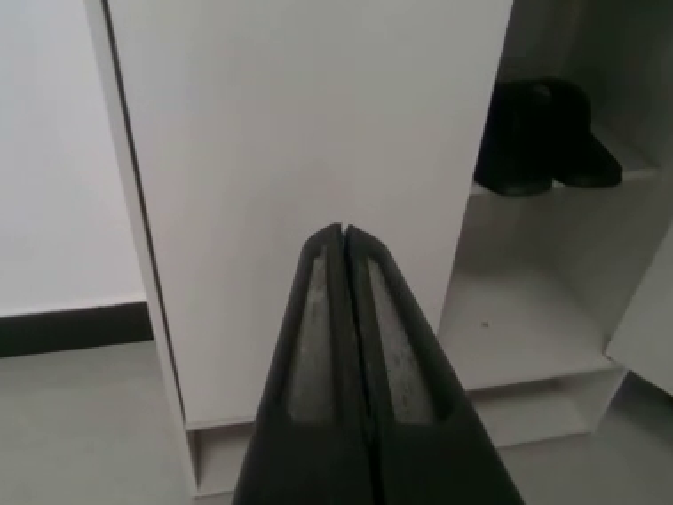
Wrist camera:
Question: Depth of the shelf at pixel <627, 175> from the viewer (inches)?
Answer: 23.2 in.

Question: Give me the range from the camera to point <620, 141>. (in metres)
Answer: Its depth is about 0.640 m.

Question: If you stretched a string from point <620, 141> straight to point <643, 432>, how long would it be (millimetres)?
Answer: Close to 388 mm.

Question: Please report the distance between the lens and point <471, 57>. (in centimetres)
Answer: I'd say 37.2 cm.

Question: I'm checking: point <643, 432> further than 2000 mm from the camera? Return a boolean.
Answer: false

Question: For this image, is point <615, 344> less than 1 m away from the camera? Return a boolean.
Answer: true

